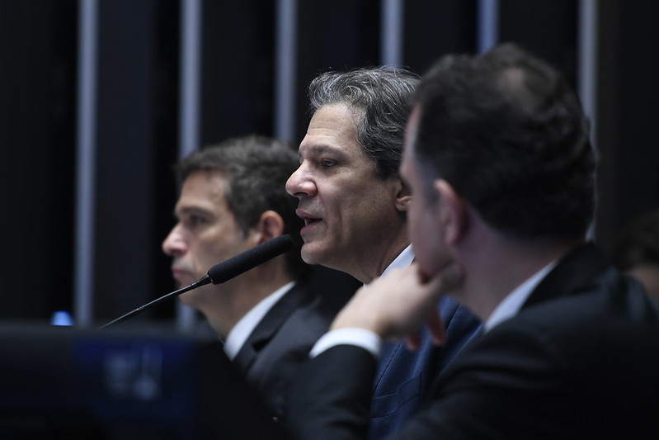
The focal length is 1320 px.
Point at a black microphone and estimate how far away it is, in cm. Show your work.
Pixel: (225, 270)
Edges: (98, 328), (291, 238)
Size in pixels = √((291 - 98)² + (328 - 238)²) = 213 px
Actual size ≈ 25.7 cm
Depth = focal length · actual size / size in pixels = 1320 · 25.7 / 213 = 159.3 cm
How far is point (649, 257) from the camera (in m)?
2.24
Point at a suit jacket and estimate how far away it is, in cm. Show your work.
Pixel: (283, 344)
Edges: (258, 394), (313, 290)
Size in pixels = √((313 - 258)² + (394 - 290)²) = 118 px
Actual size ≈ 17.1 cm
Depth = focal length · actual size / size in pixels = 1320 · 17.1 / 118 = 191.3 cm
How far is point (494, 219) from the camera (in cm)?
113.0
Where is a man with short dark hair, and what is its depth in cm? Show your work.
Pixel: (369, 216)
Edges: (339, 74), (408, 418)
Size in pixels = √((408 - 339)² + (418 - 74)²) = 351 px
Actual size ≈ 43.3 cm
Depth = focal length · actual size / size in pixels = 1320 · 43.3 / 351 = 162.8 cm
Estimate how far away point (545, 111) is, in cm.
112.5
